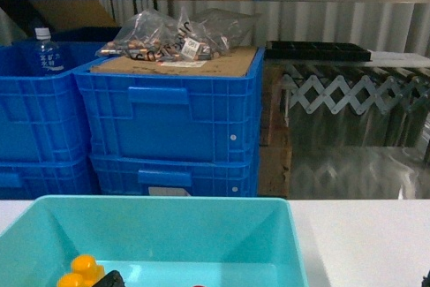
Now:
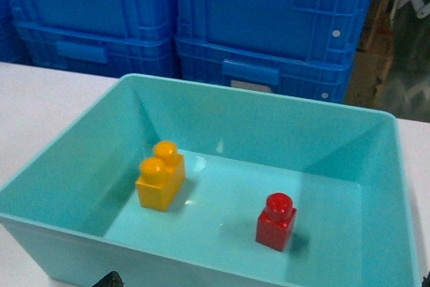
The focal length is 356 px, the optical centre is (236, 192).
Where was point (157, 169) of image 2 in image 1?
[76, 284]
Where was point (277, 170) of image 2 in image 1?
[198, 265]
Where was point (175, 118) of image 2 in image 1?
[92, 231]
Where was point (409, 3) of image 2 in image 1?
[298, 103]
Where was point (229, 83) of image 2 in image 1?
[146, 190]
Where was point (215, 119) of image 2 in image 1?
[132, 226]
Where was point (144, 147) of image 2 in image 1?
[63, 264]
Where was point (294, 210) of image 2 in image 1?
out of view
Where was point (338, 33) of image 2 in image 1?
[235, 137]
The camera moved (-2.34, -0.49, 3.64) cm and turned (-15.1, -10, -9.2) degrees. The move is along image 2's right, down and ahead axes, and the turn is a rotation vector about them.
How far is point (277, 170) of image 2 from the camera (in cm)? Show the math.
In image 1: (198, 265)
Lens distortion: small
With the camera's turn undone = (198, 265) rotated by (15.1, 10, 9.2) degrees = (257, 168)
Shift in x = 257 - 277 = -20 px
Pixels from centre = 257 - 236 = 21 px
Depth = (focal length · move right - pixels from centre · move ahead) / shift = (356 · (-2.34) - 21 · 3.64) / (-20) = (-833.04 - 76.44) / (-20) = -909.48 / (-20) = 45.5 cm
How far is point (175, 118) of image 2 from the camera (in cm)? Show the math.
In image 1: (92, 231)
Lens distortion: small
With the camera's turn undone = (92, 231) rotated by (15.1, 10, 9.2) degrees = (162, 119)
Shift in x = 162 - 175 = -13 px
Pixels from centre = 162 - 236 = -74 px
Depth = (focal length · move right - pixels from centre · move ahead) / shift = (356 · (-2.34) - (-74) · 3.64) / (-13) = (-833.04 - (-269.36)) / (-13) = -563.68 / (-13) = 43.4 cm
